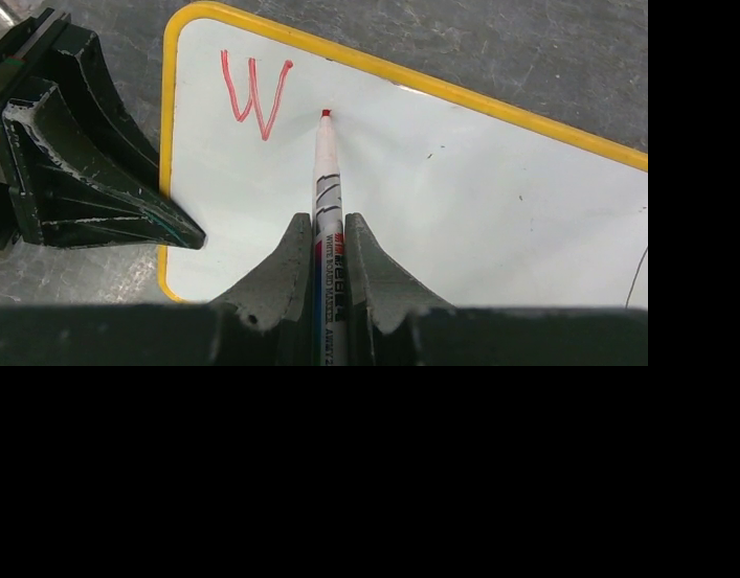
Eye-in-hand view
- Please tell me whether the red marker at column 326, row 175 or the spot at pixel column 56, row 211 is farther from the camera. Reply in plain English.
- The spot at pixel column 56, row 211, it's more distant.
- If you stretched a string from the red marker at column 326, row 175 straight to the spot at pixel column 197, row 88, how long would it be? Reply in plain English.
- Roughly 8.4cm in a straight line.
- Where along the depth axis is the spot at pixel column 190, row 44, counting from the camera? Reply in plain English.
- It's roughly 18.3cm from the lens.
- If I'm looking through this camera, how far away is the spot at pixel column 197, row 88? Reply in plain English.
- Roughly 19.6cm from the viewpoint.
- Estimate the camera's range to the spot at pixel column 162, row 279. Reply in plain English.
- Maybe 29.5cm.
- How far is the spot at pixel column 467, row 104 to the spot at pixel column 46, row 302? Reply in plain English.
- About 31.8cm apart.
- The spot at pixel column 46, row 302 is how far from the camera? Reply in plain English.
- That's 32.7cm.
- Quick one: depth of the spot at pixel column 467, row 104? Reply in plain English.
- 17.4cm from the camera.
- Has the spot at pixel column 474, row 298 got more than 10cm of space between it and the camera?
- Yes.
